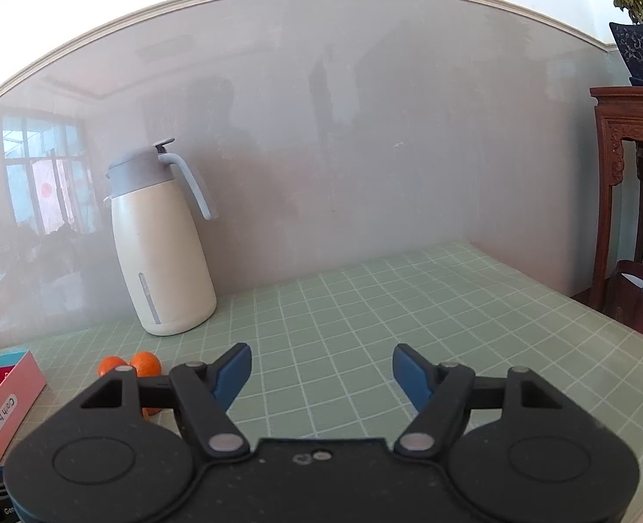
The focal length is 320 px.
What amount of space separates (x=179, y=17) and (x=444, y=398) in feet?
2.06

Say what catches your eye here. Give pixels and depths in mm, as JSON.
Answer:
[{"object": "green checked tablecloth", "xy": [417, 308], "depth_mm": 384}, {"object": "mandarins", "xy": [148, 364], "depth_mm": 308}]

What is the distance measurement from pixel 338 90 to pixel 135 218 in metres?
0.38

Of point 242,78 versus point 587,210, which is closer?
point 242,78

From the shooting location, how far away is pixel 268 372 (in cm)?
31.7

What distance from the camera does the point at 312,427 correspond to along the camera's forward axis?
0.23 meters

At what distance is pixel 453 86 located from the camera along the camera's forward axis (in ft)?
1.73

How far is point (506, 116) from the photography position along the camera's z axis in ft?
1.85

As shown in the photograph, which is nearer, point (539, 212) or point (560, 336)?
point (560, 336)

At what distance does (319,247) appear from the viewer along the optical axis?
0.56m

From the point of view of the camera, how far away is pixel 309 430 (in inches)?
9.15

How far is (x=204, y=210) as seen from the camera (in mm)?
402

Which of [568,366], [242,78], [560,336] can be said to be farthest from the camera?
[242,78]

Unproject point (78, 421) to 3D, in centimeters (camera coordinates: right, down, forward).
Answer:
(-5.5, 3.5, 5.1)

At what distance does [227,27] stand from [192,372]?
1.840 ft

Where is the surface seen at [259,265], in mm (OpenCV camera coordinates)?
(-106, 6, 543)

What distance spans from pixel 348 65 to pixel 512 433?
0.57 metres

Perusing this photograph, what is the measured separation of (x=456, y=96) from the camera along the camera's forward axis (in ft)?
1.75
